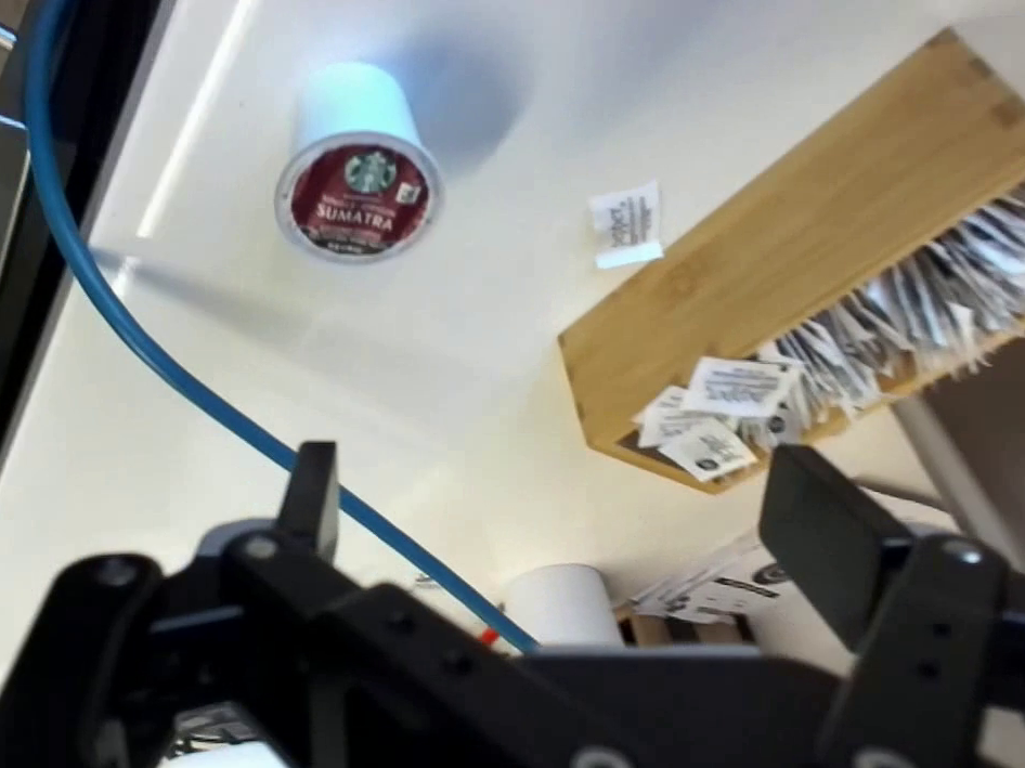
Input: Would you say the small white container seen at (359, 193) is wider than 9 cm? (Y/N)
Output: N
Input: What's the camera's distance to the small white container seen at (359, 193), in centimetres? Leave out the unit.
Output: 21.3
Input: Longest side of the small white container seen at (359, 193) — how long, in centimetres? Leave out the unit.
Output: 5.7
